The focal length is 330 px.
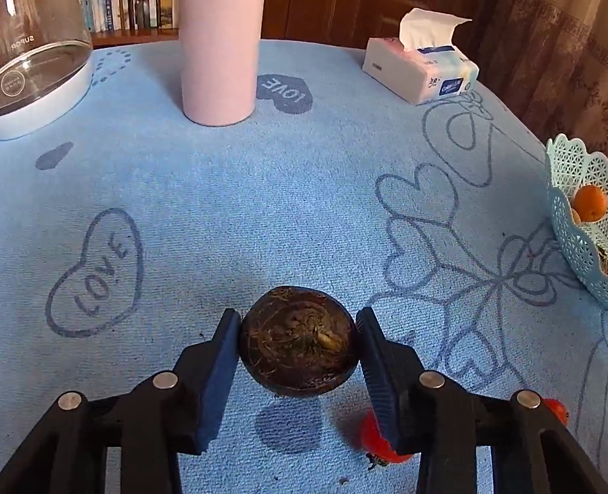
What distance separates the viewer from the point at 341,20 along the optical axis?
942mm

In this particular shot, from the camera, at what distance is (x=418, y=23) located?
0.969 feet

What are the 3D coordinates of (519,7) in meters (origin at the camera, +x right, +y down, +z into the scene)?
(0.603, -0.647, 0.593)

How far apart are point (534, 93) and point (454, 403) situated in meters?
0.922

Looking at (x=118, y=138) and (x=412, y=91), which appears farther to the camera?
(x=412, y=91)

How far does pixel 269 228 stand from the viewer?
0.198 metres

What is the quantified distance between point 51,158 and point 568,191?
487 mm

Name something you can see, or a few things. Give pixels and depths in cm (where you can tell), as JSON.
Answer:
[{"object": "smaller tomato", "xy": [555, 410]}, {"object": "glass kettle", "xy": [14, 41]}, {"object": "tissue box", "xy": [421, 66], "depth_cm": 29.7}, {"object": "pink flask", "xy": [223, 26], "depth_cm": 18.8}, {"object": "red tomato", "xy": [374, 437]}, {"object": "dark brown round fruit", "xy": [298, 345], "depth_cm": 10.4}]

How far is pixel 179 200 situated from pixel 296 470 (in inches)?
6.53

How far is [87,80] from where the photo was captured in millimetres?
258

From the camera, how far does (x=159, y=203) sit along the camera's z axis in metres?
0.194

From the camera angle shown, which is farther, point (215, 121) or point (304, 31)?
point (304, 31)

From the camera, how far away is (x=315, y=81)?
0.321m

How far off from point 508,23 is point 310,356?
3.408 ft

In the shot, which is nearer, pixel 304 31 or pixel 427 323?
pixel 427 323

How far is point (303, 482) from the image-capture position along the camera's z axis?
119mm

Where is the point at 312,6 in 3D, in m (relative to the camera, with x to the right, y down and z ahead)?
(0.031, -0.804, 0.906)

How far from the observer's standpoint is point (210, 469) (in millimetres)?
116
